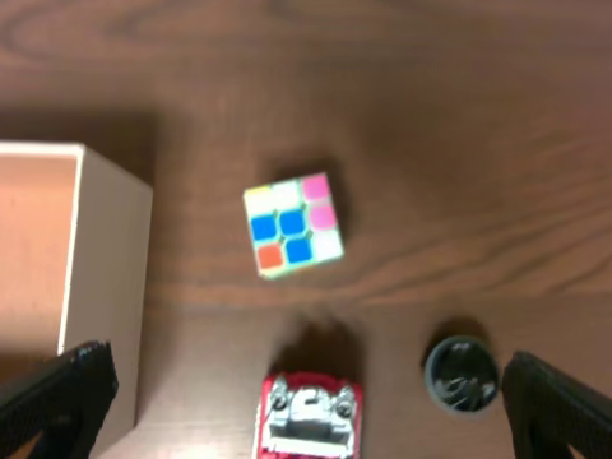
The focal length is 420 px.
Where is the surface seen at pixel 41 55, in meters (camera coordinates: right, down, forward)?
(-0.227, -0.149, 0.351)

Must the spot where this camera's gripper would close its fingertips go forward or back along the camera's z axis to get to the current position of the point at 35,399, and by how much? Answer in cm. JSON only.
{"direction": "back", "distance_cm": 2.3}

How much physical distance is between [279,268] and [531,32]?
0.292 m

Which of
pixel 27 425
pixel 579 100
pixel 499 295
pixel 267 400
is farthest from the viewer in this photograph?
pixel 579 100

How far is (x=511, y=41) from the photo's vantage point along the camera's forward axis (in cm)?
34.4

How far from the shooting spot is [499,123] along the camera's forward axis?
1.094 feet

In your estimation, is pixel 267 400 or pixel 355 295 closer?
pixel 267 400

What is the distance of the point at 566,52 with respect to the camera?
34.1 cm

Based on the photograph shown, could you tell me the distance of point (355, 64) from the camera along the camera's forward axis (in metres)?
0.344

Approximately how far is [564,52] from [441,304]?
0.234m

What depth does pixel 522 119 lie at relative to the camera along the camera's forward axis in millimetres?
333

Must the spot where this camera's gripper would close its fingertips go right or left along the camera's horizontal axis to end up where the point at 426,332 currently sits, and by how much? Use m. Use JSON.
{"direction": "right", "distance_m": 0.091}

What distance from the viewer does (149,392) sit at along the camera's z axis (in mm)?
307

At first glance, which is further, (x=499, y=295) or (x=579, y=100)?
(x=579, y=100)

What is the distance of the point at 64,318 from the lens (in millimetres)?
213

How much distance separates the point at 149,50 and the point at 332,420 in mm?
322

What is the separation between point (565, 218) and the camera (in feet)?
1.050

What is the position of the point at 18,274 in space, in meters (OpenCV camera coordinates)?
(-0.225, 0.036, 0.321)

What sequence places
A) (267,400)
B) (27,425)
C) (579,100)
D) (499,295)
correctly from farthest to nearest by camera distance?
(579,100) > (499,295) > (267,400) > (27,425)

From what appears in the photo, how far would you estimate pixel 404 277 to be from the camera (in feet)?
1.037

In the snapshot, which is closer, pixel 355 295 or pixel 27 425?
pixel 27 425

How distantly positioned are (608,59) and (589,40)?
2.2cm

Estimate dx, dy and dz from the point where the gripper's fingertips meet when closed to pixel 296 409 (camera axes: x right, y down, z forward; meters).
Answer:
(-0.005, 0.074, 0.153)

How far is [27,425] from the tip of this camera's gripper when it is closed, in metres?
0.053

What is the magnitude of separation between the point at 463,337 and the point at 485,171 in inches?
5.18

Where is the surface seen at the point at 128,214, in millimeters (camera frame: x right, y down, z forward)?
(-124, -10, 287)

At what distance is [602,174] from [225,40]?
12.84 inches
